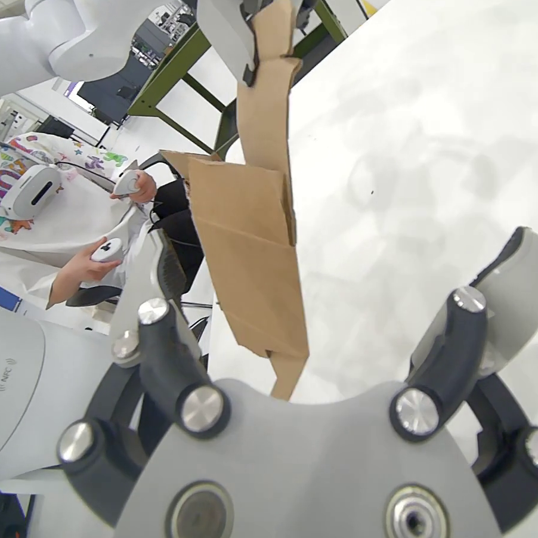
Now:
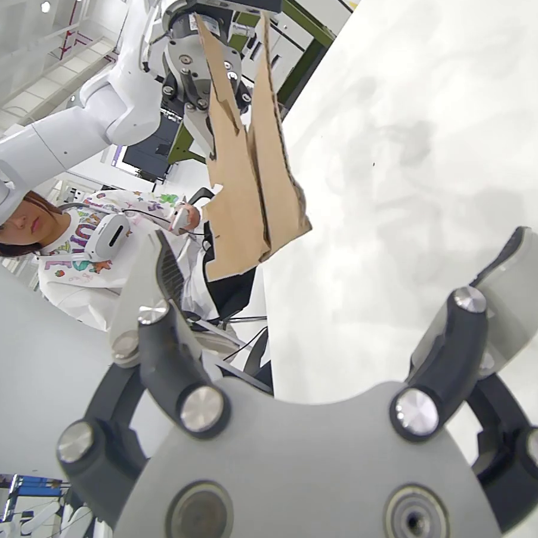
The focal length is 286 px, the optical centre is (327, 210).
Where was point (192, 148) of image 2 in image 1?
[161, 104]
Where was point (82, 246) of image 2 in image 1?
[0, 197]
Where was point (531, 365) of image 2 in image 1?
hidden
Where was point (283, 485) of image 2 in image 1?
on the gripper
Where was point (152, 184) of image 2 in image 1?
[106, 126]
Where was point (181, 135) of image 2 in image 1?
[148, 90]
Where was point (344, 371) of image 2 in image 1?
hidden
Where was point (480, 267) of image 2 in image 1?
hidden
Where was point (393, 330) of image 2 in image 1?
hidden
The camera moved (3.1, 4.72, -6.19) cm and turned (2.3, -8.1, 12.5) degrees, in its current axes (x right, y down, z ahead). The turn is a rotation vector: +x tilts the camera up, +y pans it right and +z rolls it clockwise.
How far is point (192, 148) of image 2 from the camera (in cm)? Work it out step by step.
Same point in image 1: (161, 104)
Lens distortion: small
Without the rotation = (161, 104) rotated by (-2.3, 8.1, -12.5) degrees = (197, 155)
Shift in y = 155 - 148 = 7 px, too small to triangulate
Depth by eye: about 101.4 cm
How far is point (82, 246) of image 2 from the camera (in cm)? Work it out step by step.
Same point in image 1: (0, 197)
Lens distortion: too large to triangulate
Depth by eye: about 75.9 cm
